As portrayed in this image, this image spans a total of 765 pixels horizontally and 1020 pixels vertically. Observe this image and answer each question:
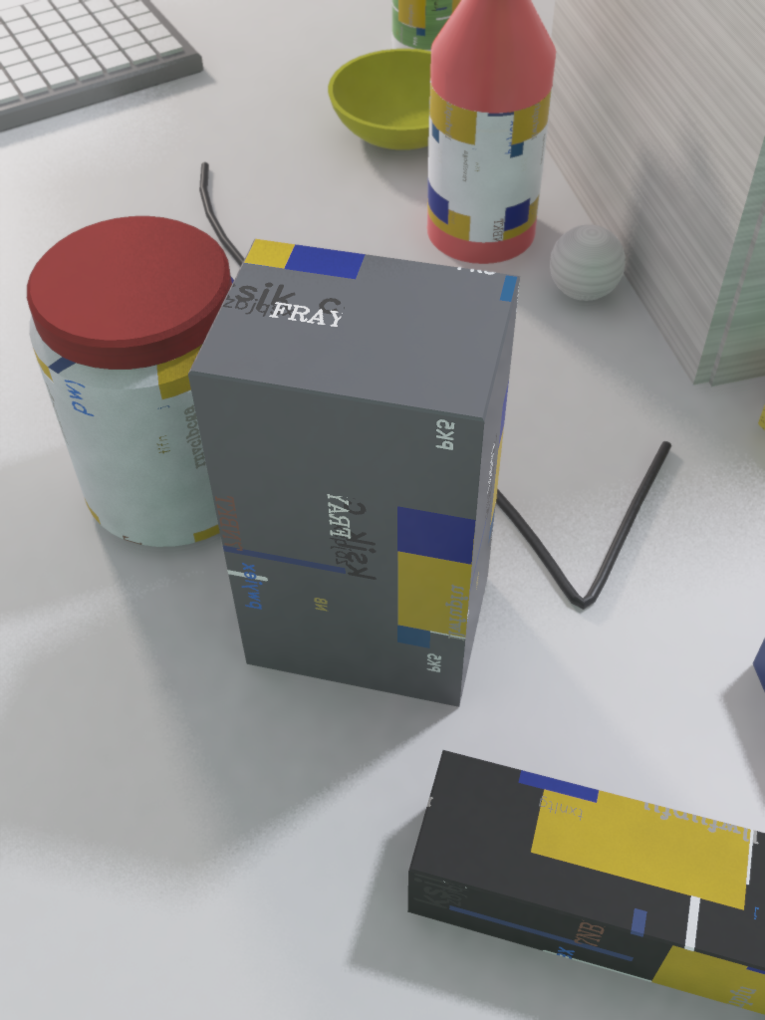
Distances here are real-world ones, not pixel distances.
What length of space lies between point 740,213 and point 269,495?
0.26 meters

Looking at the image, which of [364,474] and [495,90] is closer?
[364,474]

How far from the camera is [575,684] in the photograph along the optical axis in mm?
459

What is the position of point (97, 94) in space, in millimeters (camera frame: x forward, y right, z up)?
(732, -187, 272)

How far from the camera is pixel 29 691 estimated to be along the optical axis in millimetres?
460

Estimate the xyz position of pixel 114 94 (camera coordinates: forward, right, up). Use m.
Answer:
(0.738, -0.177, 0.275)

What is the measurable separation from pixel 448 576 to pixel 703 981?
158 millimetres

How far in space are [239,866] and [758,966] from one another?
18.2 cm

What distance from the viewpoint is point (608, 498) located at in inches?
20.51

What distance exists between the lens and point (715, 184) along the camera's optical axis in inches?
19.82

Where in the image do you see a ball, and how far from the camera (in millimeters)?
[587,262], 579 millimeters

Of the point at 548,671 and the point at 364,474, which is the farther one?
the point at 548,671

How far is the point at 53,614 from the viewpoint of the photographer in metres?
0.48

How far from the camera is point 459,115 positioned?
56.3cm

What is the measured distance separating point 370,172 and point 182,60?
0.17 metres

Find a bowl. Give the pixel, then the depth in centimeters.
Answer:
(385,98), 72.6 centimeters

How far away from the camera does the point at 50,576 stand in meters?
0.50

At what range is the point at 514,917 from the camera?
375 mm

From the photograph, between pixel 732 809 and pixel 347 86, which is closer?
pixel 732 809
